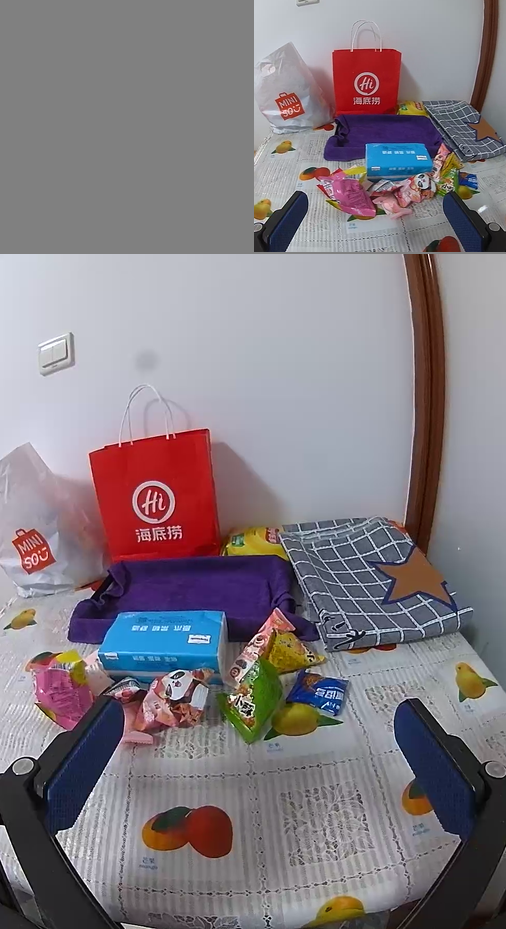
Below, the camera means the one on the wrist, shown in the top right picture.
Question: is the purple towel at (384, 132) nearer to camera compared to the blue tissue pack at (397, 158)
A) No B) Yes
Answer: A)

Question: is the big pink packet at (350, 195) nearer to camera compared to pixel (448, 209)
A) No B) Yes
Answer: A)

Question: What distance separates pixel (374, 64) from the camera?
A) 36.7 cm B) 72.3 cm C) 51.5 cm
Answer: C)

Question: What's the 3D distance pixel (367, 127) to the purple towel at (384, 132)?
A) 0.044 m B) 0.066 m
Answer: B)

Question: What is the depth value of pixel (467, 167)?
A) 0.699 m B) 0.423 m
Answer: B)

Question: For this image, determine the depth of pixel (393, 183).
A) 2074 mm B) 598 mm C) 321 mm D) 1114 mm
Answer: C)

